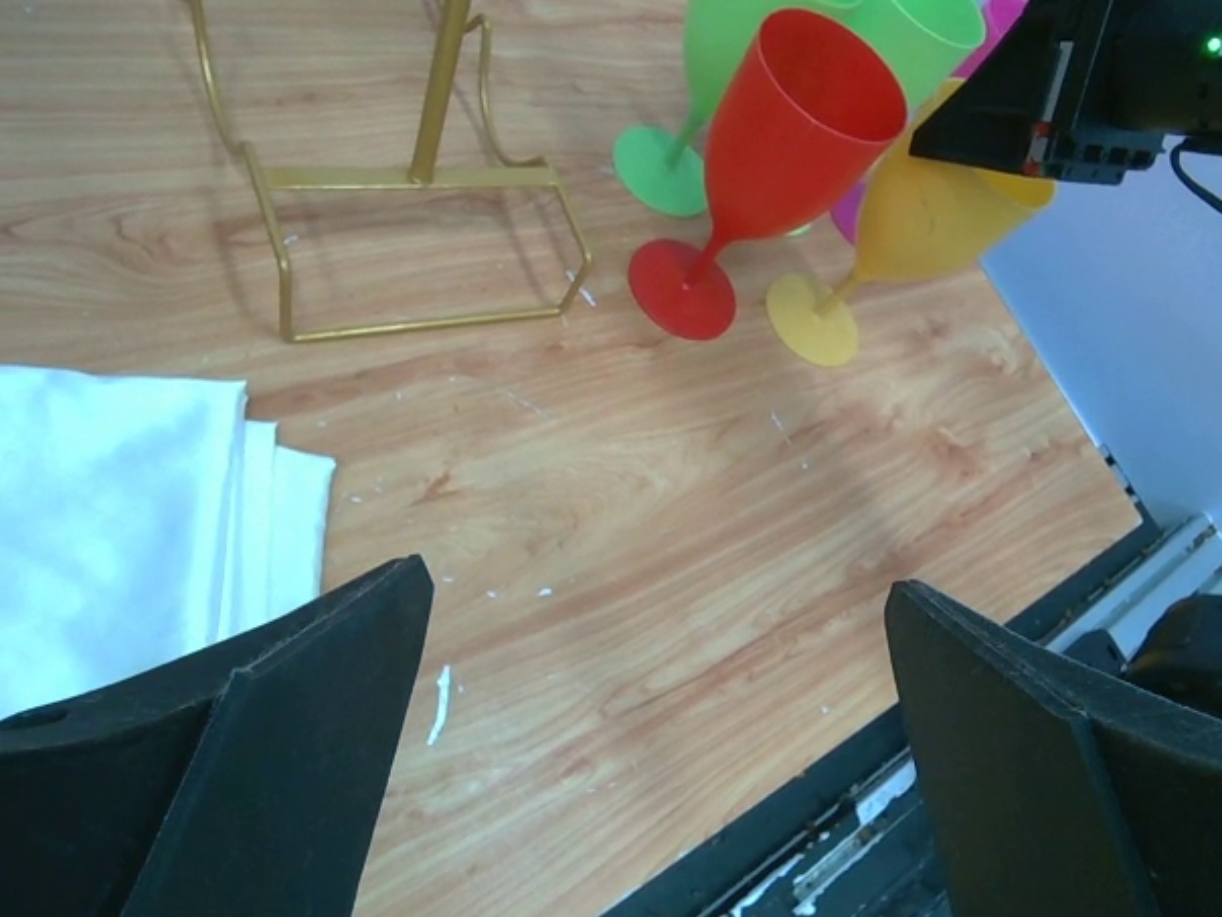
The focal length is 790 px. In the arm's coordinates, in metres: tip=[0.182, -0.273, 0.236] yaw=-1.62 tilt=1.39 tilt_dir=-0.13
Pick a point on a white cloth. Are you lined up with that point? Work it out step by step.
White cloth: pixel (150, 521)
Going straight down, the gripper lands at: (428, 766)
Error right in the image ≈ -0.123 m
Error up in the image ≈ 0.074 m
Image right, in the arm's axes = (cos(yaw), sin(yaw)) = (cos(-1.62), sin(-1.62)) = (-0.049, -0.999)
Image up, in the arm's axes = (-sin(yaw), cos(yaw)) = (0.999, -0.049)
Move = error right · image right + error up · image up = -0.123 · (-0.049, -0.999) + 0.074 · (0.999, -0.049) = (0.080, 0.119) m
Target = tip + move = (0.182, -0.273) + (0.080, 0.119) = (0.262, -0.154) m
Length of the move = √(0.080² + 0.119²) = 0.143 m
Lined up (within 0.02 m)? 0.143 ≥ 0.02, so no
